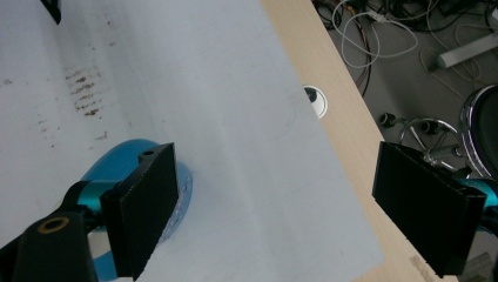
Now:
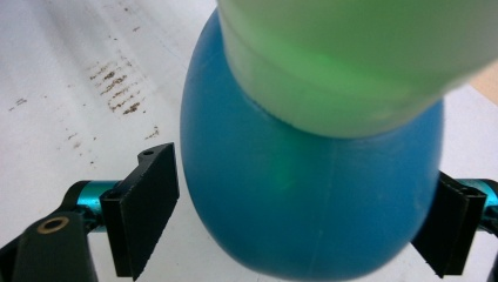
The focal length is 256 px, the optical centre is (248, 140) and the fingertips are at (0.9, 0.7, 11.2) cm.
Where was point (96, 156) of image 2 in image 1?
[57, 142]
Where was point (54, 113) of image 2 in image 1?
[32, 99]
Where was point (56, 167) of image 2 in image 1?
[25, 143]
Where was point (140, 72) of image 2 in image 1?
[106, 84]
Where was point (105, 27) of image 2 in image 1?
[87, 35]
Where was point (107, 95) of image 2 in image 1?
[76, 96]
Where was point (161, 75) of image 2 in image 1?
[121, 91]
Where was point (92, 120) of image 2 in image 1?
[59, 113]
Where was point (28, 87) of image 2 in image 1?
[15, 71]
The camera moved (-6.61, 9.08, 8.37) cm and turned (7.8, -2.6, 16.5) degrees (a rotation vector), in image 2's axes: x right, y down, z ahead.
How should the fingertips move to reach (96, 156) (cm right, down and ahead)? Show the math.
Match in image 1: (57, 142)
Lens distortion: small
Without the rotation = (57, 142) rotated by (-7.8, 2.6, -16.5) degrees = (83, 228)
Shift in y = 228 - 156 = 72 px
Pixels from centre = 228 - 140 = 88 px
Depth = (focal length * move down - pixels from centre * move ahead) / shift = (256 * 9.08 - 88 * 8.37) / 72 = (2324.48 - 736.56) / 72 = 1587.92 / 72 = 22.1 cm
Right of the camera = (x - centre x) * depth / focal length = (96 - 248) * 22.1 / 256 = -13.1 cm
Down from the camera = (y - centre y) * depth / focal length = (156 - 140) * 22.1 / 256 = 1.4 cm
From the fingertips = (right, down, depth) - fingertips = (-13.1, 1.4, 22.1) - (0.9, 0.7, 11.2) = (-14.0, 0.7, 10.9) cm
Between the fingers? no
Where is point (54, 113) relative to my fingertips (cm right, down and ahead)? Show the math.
Match in image 1: (32, 99)
Lens distortion: small
Without the rotation = (32, 99) rotated by (-7.8, 2.6, -16.5) degrees = (53, 194)
Shift in y = 194 - 113 = 81 px
Pixels from centre = 194 - 140 = 54 px
Depth = (focal length * move down - pixels from centre * move ahead) / shift = (256 * 9.08 - 54 * 8.37) / 81 = (2324.48 - 451.98) / 81 = 1872.5 / 81 = 23.1 cm
Right of the camera: about -17.7 cm
Down from the camera: about -2.5 cm
From the fingertips = (right, down, depth) - fingertips = (-17.7, -2.5, 23.1) - (0.9, 0.7, 11.2) = (-18.6, -3.2, 11.9) cm
Between the fingers? no
